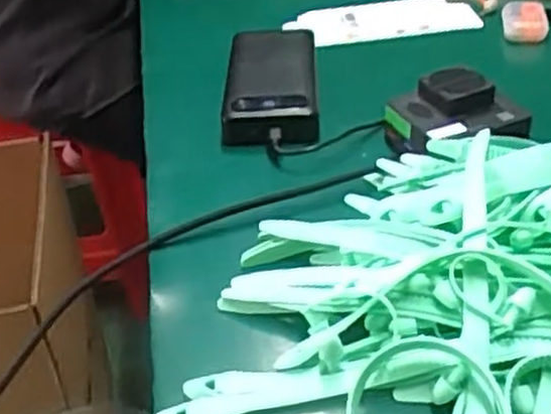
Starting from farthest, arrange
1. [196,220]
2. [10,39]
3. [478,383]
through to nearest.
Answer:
[10,39] → [196,220] → [478,383]

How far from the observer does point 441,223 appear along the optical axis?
431 mm

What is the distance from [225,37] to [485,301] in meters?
0.397

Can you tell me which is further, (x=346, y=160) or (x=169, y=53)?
(x=169, y=53)

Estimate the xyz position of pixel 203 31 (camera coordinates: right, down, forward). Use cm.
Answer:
(-6.6, -16.2, 70.2)

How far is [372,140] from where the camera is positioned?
1.814 ft

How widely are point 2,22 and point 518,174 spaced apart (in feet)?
2.712

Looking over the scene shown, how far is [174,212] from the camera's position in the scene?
50.3 centimetres

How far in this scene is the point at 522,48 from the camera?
2.165ft

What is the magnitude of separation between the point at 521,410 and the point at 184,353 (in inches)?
6.69

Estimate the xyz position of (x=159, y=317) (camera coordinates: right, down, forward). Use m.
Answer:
(-0.066, 0.063, 0.432)

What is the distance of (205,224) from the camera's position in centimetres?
48.1

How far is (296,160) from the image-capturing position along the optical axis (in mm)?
536

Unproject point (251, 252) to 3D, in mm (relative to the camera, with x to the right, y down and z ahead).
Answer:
(-15, 27, 454)

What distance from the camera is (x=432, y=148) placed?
0.472 metres

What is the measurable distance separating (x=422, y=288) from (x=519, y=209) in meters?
0.071

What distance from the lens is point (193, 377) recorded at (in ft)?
1.263

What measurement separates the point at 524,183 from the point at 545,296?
0.075 meters

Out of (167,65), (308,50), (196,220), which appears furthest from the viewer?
(167,65)

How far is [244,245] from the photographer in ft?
1.536

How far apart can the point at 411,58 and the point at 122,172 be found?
1.145m

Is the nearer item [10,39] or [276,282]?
[276,282]

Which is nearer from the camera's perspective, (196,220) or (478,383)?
(478,383)
